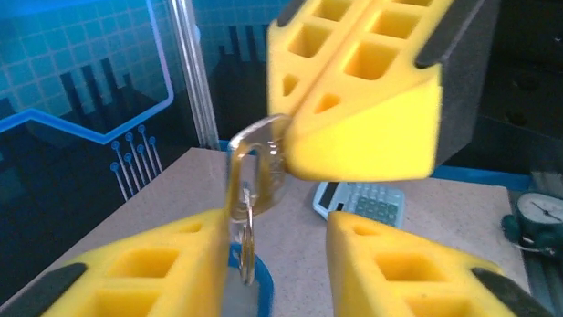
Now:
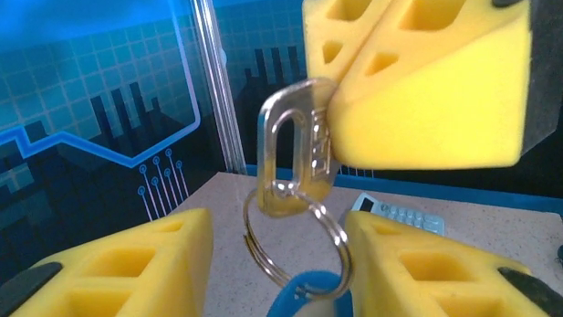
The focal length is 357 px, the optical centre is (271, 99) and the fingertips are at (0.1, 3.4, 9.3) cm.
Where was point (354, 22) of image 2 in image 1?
[309, 59]
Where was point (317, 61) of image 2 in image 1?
[277, 92]
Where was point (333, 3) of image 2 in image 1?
[294, 35]
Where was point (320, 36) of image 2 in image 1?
[281, 68]
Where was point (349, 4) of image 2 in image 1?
[308, 38]
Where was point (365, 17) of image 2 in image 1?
[319, 56]
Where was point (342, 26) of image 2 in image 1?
[300, 62]
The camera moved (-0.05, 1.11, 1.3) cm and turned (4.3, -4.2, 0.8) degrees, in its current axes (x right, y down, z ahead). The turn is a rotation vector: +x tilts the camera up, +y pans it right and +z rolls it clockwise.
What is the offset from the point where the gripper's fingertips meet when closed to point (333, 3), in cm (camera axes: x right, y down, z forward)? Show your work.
Same point in image 1: (294, 35)
Lens distortion: small
With the camera's turn undone = (294, 35) rotated by (-4.3, 4.2, -0.8) degrees = (319, 61)
Shift in y = 61 - 3 = 58 px
Pixels from centre = 61 - 99 = -38 px
Depth = (focal length × move down - pixels from centre × move ahead) / shift = (357 × 1.11 - (-38) × 1.3) / 58 = (396.27 - (-49.4)) / 58 = 445.67 / 58 = 7.7 cm
Right of the camera = (x - centre x) × depth / focal length = (333 - 271) × 7.7 / 357 = 1.3 cm
Down from the camera = (y - centre y) × depth / focal length = (3 - 99) × 7.7 / 357 = -2.1 cm
Offset = (right, down, depth) - fingertips = (1.3, -2.1, 7.7) - (0.1, 3.4, 9.3) = (1.2, -5.5, -1.6) cm
Would closing now pinch that exact spot? no
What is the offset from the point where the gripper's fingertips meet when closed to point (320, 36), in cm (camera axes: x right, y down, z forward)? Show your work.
Same point in image 1: (281, 68)
Lens distortion: small
With the camera's turn undone = (281, 68) rotated by (-4.3, 4.2, -0.8) degrees = (307, 94)
Shift in y = 94 - 36 = 58 px
Pixels from centre = 94 - 99 = -5 px
Depth = (focal length × move down - pixels from centre × move ahead) / shift = (357 × 1.11 - (-5) × 1.3) / 58 = (396.27 - (-6.5)) / 58 = 402.77 / 58 = 6.9 cm
Right of the camera = (x - centre x) × depth / focal length = (320 - 271) × 6.9 / 357 = 0.9 cm
Down from the camera = (y - centre y) × depth / focal length = (36 - 99) × 6.9 / 357 = -1.2 cm
Offset = (right, down, depth) - fingertips = (0.9, -1.2, 6.9) - (0.1, 3.4, 9.3) = (0.8, -4.6, -2.4) cm
Would closing now pinch that exact spot? no
